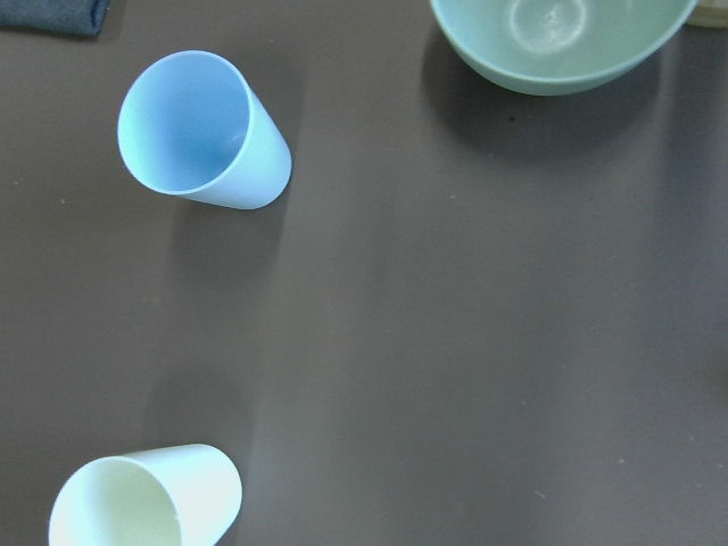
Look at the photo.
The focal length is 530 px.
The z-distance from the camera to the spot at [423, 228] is three hundred twenty-two millimetres.
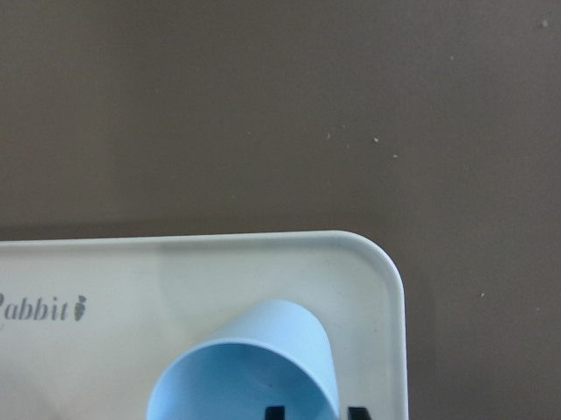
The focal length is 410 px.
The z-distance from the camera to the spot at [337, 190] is two hundred twenty-seven millimetres.
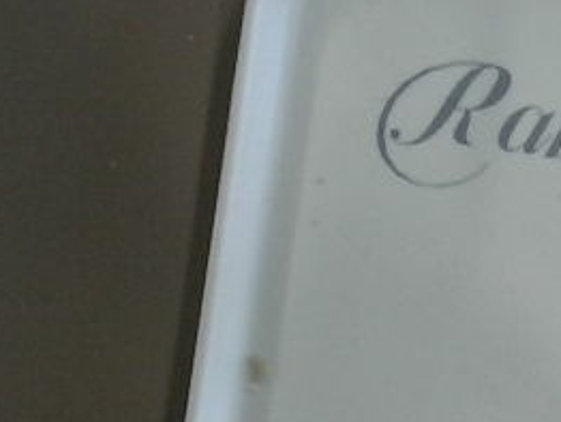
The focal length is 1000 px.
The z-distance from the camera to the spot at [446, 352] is two hundred six millimetres.
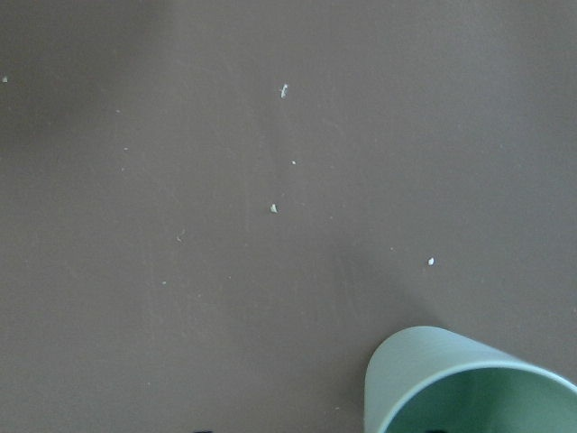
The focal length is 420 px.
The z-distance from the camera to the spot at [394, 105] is two hundred nine millimetres.
